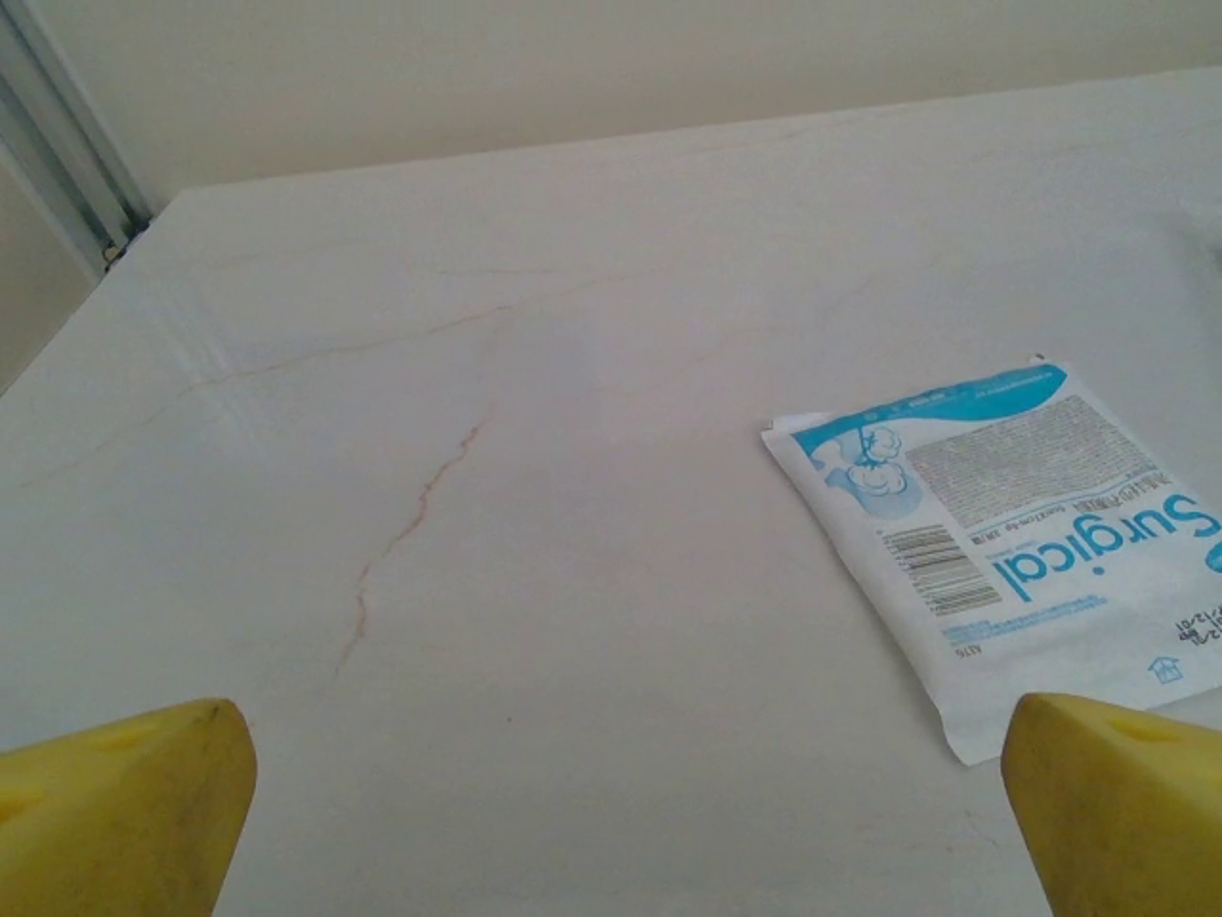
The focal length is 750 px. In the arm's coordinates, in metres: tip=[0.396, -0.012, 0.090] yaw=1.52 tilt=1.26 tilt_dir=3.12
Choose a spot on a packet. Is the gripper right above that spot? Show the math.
Packet: pixel (1012, 535)
Spot straight below the gripper: below the image
Error right in the image ≈ 0.094 m
Error up in the image ≈ 0.083 m
Image right, in the arm's axes = (cos(yaw), sin(yaw)) = (cos(1.52), sin(1.52)) = (0.051, 0.999)
Image up, in the arm's axes = (-sin(yaw), cos(yaw)) = (-0.999, 0.051)
Move = error right × image right + error up × image up = 0.094 × (0.051, 0.999) + 0.083 × (-0.999, 0.051) = (-0.078, 0.098) m
Goal = tip + move = (0.396, -0.012) + (-0.078, 0.098) = (0.318, 0.086) m
Distance to move = √((-0.078)² + 0.098²) = 0.125 m
Lined up (within 0.02 m)? 0.125 ≥ 0.02, so no
